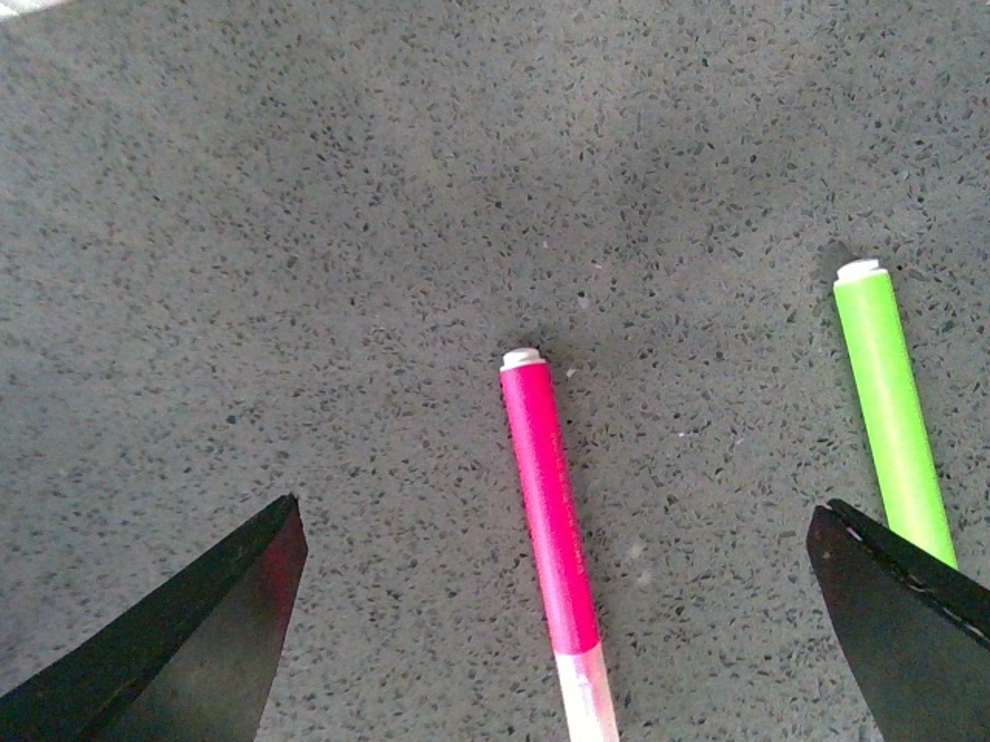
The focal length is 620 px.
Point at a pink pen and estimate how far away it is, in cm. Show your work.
Location: (528, 387)
Endpoints: (535, 551), (580, 543)
Apparent size = sqrt((580 - 535)^2 + (551 - 543)^2) = 46 px
Physical size: about 1.4 cm
Distance = focal length * physical size / apparent size = 620 * 1.4 / 46 = 18.9 cm
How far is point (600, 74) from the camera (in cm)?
20.8
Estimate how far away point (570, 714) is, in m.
0.192
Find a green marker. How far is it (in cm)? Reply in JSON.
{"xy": [863, 289], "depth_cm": 17.8}
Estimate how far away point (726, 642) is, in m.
0.191
